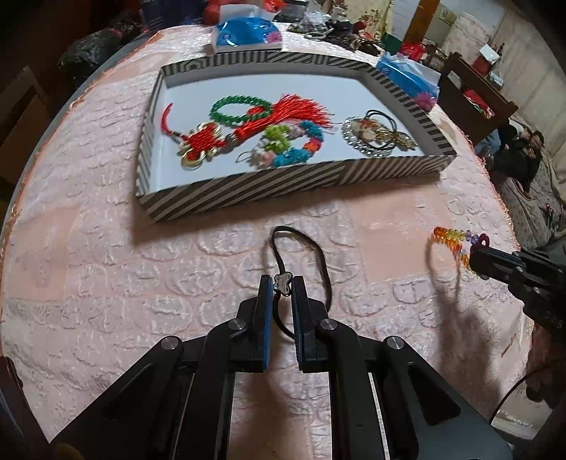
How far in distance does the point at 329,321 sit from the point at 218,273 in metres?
0.08

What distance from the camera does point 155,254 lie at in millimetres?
136

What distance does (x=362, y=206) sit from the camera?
0.18 m

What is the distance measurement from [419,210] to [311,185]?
0.12m

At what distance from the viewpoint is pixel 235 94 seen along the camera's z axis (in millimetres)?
221

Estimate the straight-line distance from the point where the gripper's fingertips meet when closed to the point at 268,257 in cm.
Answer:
2.5

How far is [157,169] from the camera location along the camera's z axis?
0.16 m

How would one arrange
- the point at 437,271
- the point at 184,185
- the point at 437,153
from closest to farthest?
the point at 184,185
the point at 437,271
the point at 437,153

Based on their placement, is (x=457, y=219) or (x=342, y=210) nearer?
(x=342, y=210)

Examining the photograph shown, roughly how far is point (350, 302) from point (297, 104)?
21.1 centimetres

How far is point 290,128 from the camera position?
0.19 m

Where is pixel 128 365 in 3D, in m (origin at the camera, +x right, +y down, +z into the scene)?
(-0.102, 0.090, 0.099)

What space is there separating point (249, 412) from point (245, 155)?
0.20 m

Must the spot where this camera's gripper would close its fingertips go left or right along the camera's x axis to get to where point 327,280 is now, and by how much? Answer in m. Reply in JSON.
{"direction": "right", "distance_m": 0.033}

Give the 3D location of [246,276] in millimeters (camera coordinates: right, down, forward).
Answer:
(-22, 29, 139)

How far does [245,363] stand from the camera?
6.7cm

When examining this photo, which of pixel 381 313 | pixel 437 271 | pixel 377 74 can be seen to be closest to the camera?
pixel 381 313

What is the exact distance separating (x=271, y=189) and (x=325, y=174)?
42 millimetres

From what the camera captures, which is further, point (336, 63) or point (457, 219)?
point (336, 63)

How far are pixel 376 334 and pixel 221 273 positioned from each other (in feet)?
0.38

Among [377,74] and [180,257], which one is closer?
[180,257]

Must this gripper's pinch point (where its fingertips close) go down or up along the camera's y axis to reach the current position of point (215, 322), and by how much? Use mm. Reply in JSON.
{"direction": "down", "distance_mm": 22}

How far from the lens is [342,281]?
146 mm

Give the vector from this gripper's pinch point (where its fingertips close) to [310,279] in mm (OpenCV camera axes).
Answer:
(21, -3, 14)

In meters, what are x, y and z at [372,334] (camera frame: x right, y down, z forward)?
(0.065, 0.072, 0.132)

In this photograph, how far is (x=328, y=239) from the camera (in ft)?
0.52

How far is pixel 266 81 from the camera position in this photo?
24.2 cm
